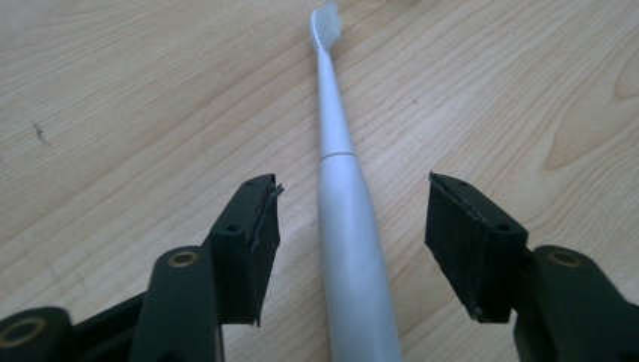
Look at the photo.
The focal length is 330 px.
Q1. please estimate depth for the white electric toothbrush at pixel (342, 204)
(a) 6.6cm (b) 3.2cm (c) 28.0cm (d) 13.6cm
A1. d

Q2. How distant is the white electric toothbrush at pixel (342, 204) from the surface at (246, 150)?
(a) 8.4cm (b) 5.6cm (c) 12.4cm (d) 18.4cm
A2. b

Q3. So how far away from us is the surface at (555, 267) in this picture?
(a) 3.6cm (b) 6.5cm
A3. b

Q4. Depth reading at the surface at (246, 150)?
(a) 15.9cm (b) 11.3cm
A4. a

